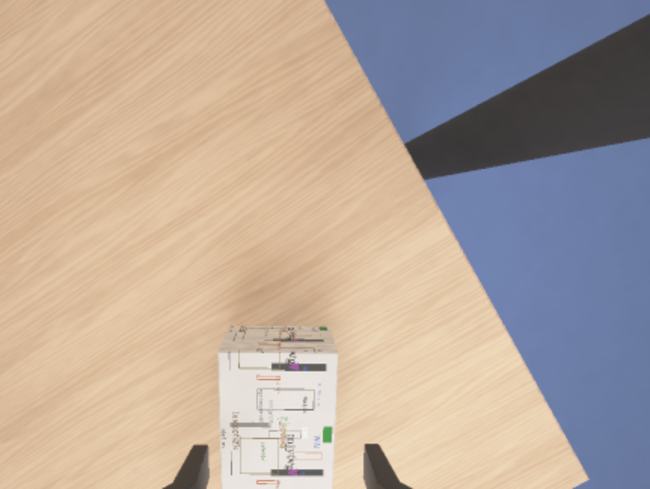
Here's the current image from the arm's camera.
Is the box @ 278,411 further away from the camera than the surface at 578,237? Reply YES or NO.
NO
i need the depth for the surface at 395,12
Give it in centimeters.
117.1 centimeters or so.
distance from camera to the surface at 404,107 in centimeters?
119.6 centimeters.
Could you check which is nearer to the camera, the surface at 234,414 or the surface at 407,49?
The surface at 234,414 is nearer the lens.
Estimate how far from the lens the surface at 335,464 is. Give it in centimeters.
The camera is 29.3 centimeters from the surface at 335,464.
Looking at this photo, what's the depth of the surface at 151,171 in centimeters?
It's roughly 26.1 centimeters from the lens.
